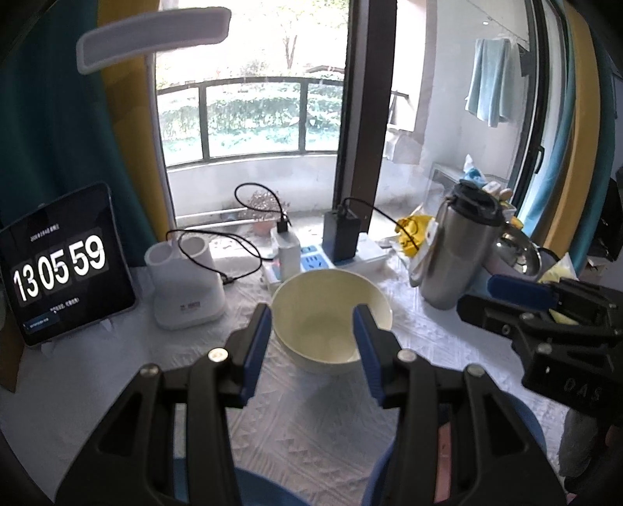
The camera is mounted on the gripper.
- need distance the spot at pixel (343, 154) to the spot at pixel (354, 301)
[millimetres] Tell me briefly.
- Roughly 313 millimeters.
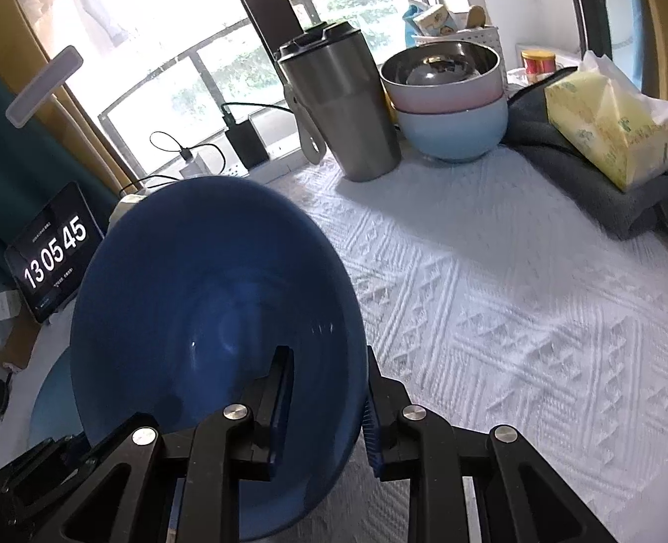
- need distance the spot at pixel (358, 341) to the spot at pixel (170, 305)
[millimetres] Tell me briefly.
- Roughly 137 millimeters.
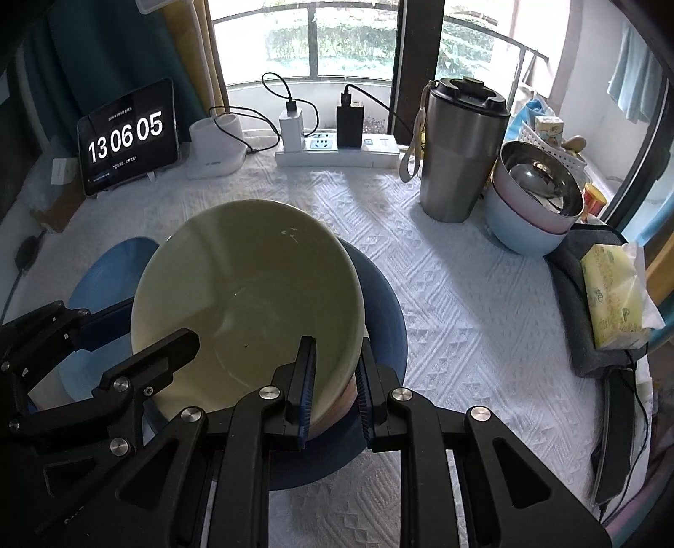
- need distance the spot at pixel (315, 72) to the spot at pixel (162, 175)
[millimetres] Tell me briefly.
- Roughly 1671 millimeters.
